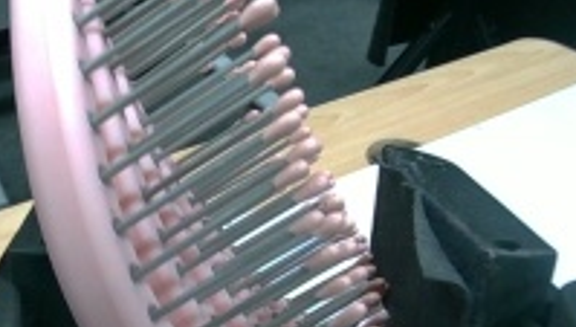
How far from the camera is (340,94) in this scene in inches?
69.98

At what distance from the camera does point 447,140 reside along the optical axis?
0.433 meters

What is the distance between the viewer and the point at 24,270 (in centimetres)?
7.7

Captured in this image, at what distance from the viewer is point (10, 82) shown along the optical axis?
1796 millimetres

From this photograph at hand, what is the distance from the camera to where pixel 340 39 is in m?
2.069

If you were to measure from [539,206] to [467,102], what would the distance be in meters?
0.152

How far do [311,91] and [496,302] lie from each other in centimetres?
171.9

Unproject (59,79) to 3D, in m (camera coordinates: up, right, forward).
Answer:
(0.010, -0.027, 0.072)

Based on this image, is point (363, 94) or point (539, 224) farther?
point (363, 94)

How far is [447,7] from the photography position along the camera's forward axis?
4.900 ft

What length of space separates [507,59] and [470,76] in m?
0.058

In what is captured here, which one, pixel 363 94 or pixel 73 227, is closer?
pixel 73 227

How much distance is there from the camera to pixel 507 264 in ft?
0.265

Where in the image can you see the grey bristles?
(233,224)

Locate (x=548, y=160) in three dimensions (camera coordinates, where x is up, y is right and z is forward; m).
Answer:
(0.000, 0.163, 0.422)

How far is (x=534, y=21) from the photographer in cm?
141.9

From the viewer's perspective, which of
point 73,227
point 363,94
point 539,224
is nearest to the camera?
point 73,227

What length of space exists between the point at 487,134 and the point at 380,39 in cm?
112.9
